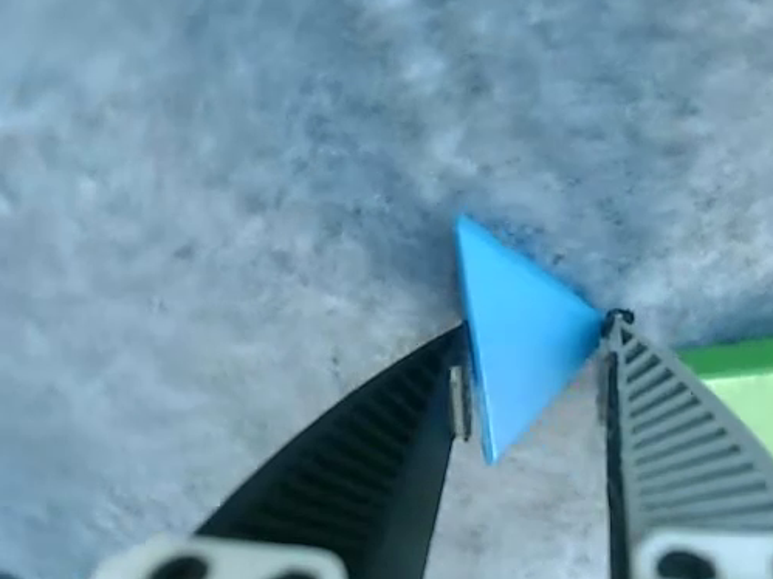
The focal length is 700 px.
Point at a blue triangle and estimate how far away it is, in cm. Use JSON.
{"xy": [532, 330], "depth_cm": 11.5}
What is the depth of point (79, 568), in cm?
15.9
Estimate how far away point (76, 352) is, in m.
0.130
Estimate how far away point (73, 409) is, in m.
0.136
